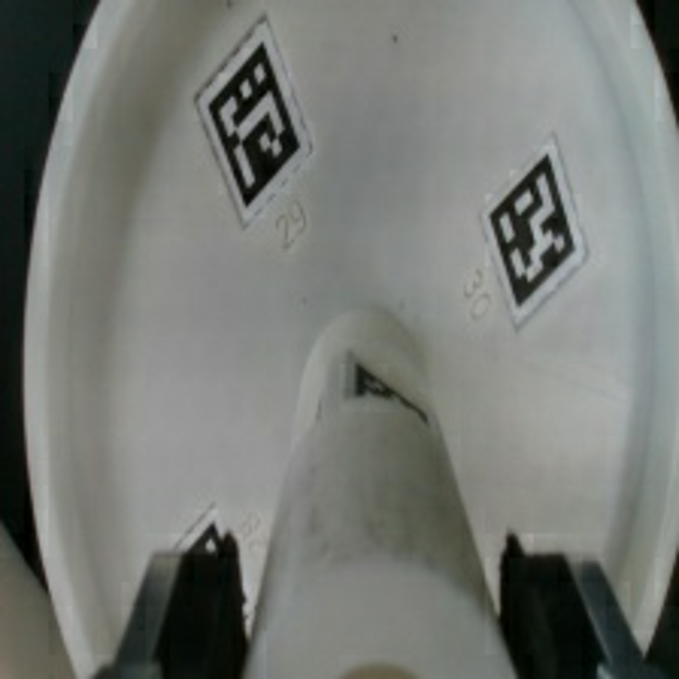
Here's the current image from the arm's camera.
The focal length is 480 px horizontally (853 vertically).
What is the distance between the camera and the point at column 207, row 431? 6.2 inches.
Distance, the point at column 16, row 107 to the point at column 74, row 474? 2.6 inches.
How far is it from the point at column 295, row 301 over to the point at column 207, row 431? 1.5 inches.
